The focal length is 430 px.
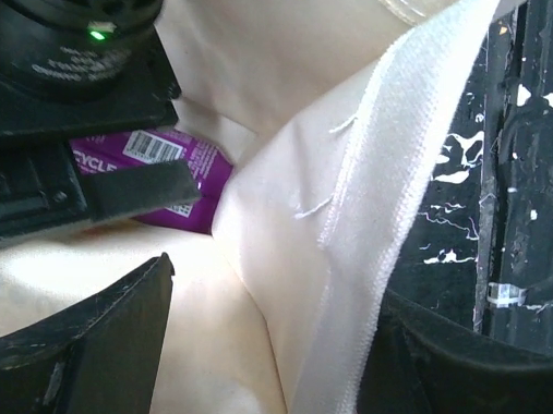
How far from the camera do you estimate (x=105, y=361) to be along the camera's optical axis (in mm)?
84

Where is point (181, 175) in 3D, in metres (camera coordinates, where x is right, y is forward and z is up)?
(-0.044, 0.195, 0.014)

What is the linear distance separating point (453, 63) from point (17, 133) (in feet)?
0.422

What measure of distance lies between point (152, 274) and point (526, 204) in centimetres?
32.5

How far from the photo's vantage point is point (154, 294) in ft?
0.408

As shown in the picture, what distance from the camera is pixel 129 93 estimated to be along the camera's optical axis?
16.4cm

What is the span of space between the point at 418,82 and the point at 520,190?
0.309 metres

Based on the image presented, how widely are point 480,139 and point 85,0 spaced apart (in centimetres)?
30.5

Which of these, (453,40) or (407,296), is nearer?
(453,40)

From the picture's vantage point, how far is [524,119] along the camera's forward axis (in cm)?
33.8

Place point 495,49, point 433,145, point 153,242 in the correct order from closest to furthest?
point 433,145 → point 153,242 → point 495,49

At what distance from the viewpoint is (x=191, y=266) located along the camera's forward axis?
7.88 inches

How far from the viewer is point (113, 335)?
89 mm

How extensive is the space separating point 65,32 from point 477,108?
0.301 metres

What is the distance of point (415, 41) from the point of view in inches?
3.46

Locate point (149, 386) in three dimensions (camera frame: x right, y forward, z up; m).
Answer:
(-0.036, 0.119, -0.051)

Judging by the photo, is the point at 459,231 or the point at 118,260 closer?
the point at 118,260

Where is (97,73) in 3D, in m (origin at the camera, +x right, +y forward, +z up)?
(-0.059, 0.138, 0.044)

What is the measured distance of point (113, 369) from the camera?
0.089 metres

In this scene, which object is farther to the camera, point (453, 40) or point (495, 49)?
point (495, 49)

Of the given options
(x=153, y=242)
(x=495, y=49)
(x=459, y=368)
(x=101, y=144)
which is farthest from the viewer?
(x=495, y=49)

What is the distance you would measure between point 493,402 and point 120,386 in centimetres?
7.7

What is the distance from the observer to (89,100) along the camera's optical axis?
0.495ft
